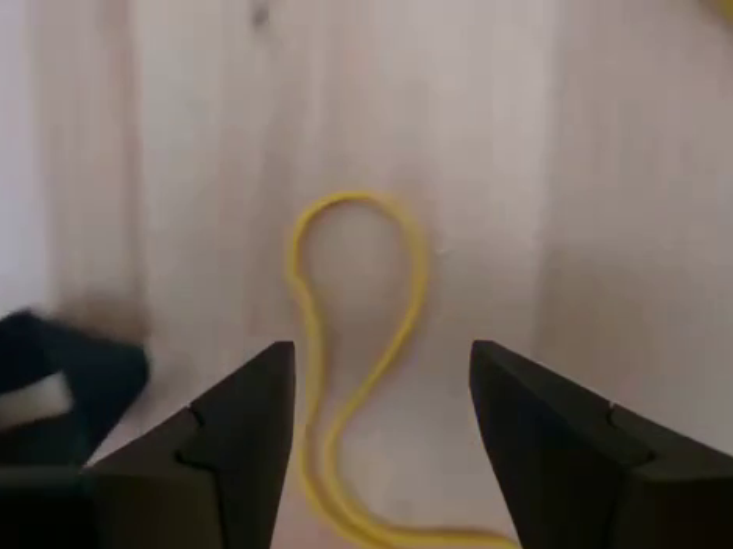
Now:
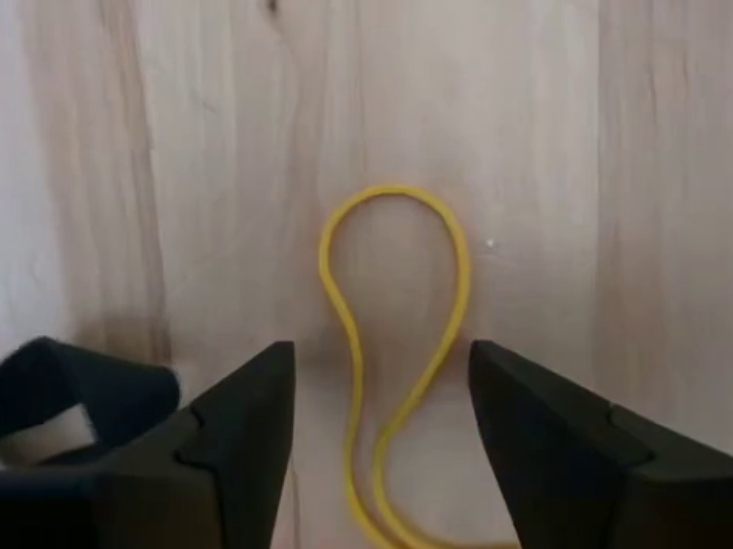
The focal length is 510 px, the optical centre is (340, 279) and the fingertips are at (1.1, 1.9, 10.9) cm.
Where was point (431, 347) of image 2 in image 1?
[388, 336]
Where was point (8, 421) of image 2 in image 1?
out of view
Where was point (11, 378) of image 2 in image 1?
out of view
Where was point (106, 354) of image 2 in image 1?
[85, 332]
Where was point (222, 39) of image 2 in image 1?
[214, 48]
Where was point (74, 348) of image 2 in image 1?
[54, 326]
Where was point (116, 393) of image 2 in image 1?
[93, 367]
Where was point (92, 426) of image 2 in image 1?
[71, 396]
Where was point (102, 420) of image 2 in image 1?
[80, 392]
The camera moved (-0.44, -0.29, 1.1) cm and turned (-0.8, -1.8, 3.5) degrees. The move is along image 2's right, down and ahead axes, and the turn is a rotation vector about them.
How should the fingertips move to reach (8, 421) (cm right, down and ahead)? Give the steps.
In image 1: out of view, so can't triangulate
Estimated depth ≈ 11.5 cm
Right of the camera ≈ -7.6 cm
Down from the camera ≈ 3.3 cm
From the fingertips = (right, down, depth) − fingertips = (-7.6, 3.3, 11.5) − (1.1, 1.9, 10.9) = (-8.7, 1.4, 0.6) cm
If I closed now, would that point be between the fingertips? no
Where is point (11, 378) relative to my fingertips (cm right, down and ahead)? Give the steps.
In image 1: out of view, so can't triangulate
Estimated depth ≈ 10.8 cm
Right of the camera = (x − centre x) × depth ÷ focal length = (11 − 340) × 10.8 ÷ 510 = -7.0 cm
Down from the camera = (y − centre y) × depth ÷ focal length = (378 − 279) × 10.8 ÷ 510 = 2.1 cm
From the fingertips = (right, down, depth) − fingertips = (-7.0, 2.1, 10.8) − (1.1, 1.9, 10.9) = (-8.1, 0.2, -0.1) cm
If I closed now, would that point be between the fingertips? no
